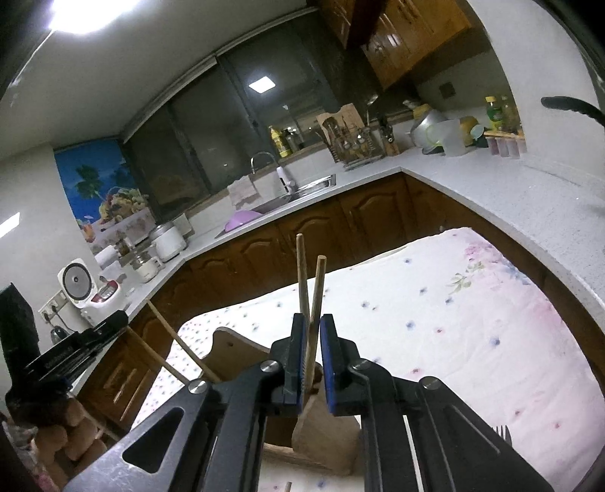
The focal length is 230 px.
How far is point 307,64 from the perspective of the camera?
1.349 meters

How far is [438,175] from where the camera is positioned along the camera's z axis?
67.1 centimetres

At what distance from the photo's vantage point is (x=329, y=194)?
1.127 meters

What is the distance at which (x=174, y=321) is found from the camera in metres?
1.178

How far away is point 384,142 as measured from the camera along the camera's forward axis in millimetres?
1303

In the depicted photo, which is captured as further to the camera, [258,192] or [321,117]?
[258,192]

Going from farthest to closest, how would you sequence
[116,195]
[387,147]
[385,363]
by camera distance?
[116,195] → [387,147] → [385,363]

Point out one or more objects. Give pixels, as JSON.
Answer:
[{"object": "fork", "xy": [501, 432]}, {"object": "rice cooker", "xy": [81, 287]}]

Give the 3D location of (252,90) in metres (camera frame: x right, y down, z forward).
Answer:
(-0.445, -1.377, 1.493)

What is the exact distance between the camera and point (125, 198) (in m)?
1.662

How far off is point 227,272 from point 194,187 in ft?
3.422

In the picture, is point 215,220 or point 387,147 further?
point 215,220

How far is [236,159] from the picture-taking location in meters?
1.766

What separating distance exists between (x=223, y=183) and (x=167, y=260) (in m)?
0.815

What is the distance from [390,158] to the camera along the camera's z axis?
1268 mm

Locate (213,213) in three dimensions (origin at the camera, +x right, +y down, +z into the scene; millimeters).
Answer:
(-794, -394, 1833)

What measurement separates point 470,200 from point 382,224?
29.14 inches

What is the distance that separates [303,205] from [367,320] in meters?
0.893
